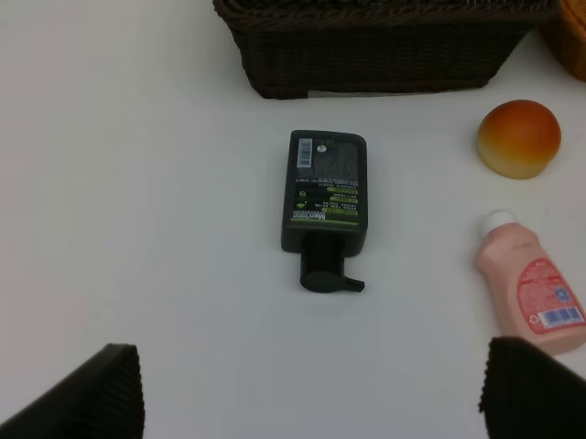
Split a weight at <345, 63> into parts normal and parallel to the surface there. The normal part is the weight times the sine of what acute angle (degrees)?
8
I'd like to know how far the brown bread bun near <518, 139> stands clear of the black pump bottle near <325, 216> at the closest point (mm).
105
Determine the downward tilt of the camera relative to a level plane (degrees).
55
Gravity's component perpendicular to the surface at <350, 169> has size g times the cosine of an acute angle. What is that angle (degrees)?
3
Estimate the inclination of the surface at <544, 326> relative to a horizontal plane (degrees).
14
